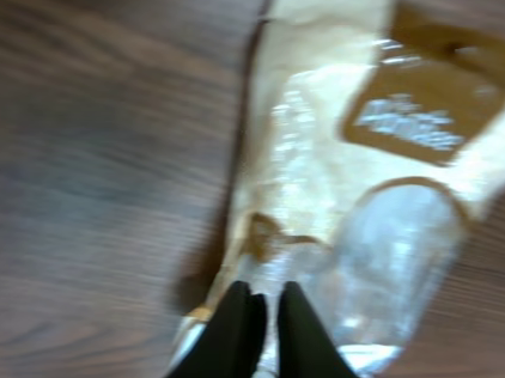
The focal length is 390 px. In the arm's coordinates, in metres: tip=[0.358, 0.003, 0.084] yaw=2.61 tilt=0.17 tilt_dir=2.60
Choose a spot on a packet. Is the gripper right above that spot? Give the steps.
Packet: pixel (409, 111)
Where the gripper would land: (222, 149)
Offset right in the picture ~ 0.077 m
Offset up in the picture ~ 0.021 m
Picture right, in the arm's axes = (cos(yaw), sin(yaw)) = (cos(2.61), sin(2.61)) = (-0.862, 0.507)
Picture up, in the arm's axes = (-sin(yaw), cos(yaw)) = (-0.507, -0.862)
Move = offset right * picture right + offset up * picture up = 0.077 * (-0.862, 0.507) + 0.021 * (-0.507, -0.862) = (-0.077, 0.021) m
Goal = tip + move = (0.358, 0.003) + (-0.077, 0.021) = (0.281, 0.024) m
Distance to move = sqrt((-0.077)**2 + 0.021**2) = 0.080 m
Lined up (within 0.02 m)? 0.080 >= 0.02, so no
